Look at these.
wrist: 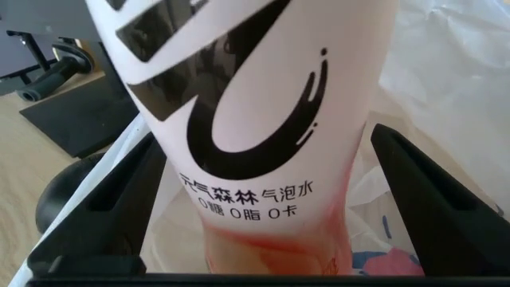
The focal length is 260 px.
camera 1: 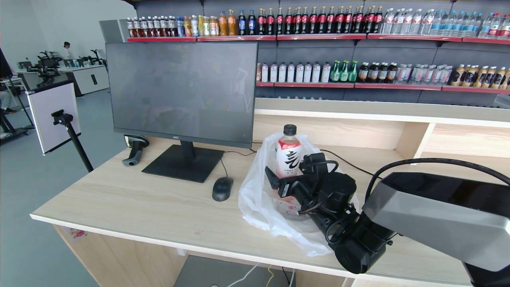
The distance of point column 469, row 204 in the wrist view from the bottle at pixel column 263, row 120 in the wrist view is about 69 millimetres.
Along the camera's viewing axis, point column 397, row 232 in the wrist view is 159 millimetres out.
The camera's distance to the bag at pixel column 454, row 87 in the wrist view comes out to 131 millimetres.
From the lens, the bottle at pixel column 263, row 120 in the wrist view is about 52 millimetres away.
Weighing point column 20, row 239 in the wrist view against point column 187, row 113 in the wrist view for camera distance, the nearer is point column 187, row 113 in the wrist view.
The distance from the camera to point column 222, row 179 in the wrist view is 63 millimetres.
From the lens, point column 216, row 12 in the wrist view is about 40 millimetres away.
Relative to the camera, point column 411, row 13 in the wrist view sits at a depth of 124 millimetres.
